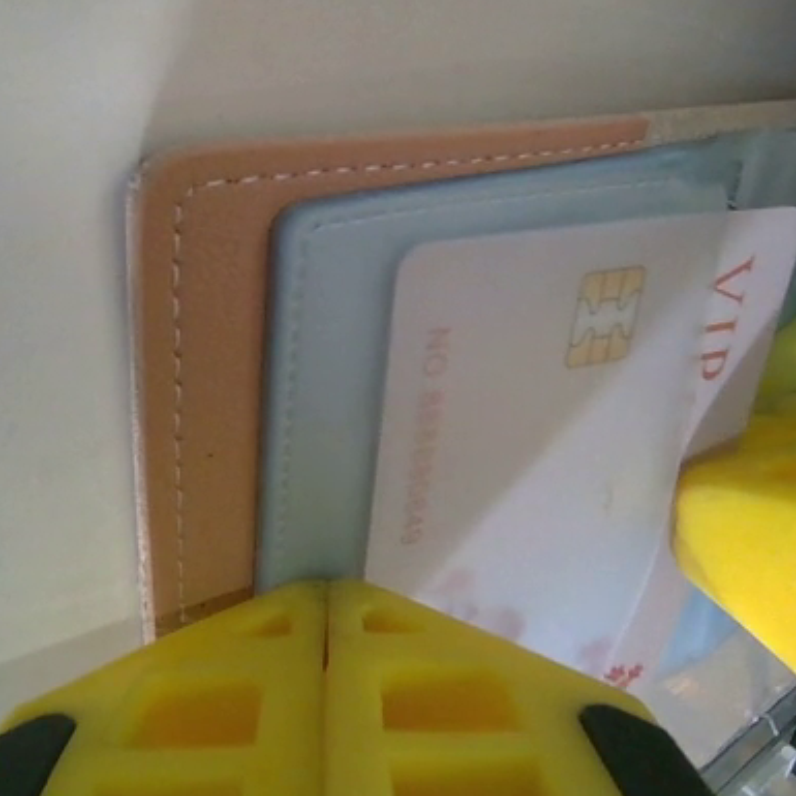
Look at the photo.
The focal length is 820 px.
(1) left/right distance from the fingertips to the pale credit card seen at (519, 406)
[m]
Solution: Approximately 0.022 meters right.
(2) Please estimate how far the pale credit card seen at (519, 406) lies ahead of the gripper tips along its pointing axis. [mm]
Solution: 10 millimeters in the pointing direction.
